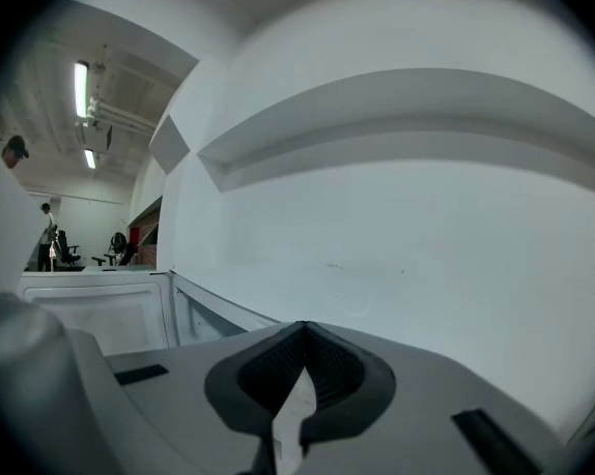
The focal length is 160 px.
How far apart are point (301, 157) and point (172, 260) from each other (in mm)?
652

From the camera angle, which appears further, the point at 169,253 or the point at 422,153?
the point at 169,253

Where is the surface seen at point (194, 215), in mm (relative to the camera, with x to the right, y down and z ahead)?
(-462, -99, 638)

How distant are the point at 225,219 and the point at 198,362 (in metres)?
0.72

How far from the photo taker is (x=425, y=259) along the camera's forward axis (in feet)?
0.97

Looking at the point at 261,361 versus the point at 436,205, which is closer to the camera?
the point at 261,361

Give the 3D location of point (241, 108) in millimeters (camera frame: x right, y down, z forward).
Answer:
(-207, -460, 457)

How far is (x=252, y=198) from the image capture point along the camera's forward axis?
60.7cm

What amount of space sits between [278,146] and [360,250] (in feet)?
1.61

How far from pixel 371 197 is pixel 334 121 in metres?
0.28

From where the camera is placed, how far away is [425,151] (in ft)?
1.00

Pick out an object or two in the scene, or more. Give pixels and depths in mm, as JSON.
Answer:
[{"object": "white wall", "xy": [425, 248], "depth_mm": 300}]

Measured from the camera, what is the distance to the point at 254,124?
459 millimetres

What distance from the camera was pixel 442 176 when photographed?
285 mm

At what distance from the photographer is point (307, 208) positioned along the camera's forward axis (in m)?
0.47

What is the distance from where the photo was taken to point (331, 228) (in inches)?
16.88

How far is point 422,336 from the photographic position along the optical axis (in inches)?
10.73
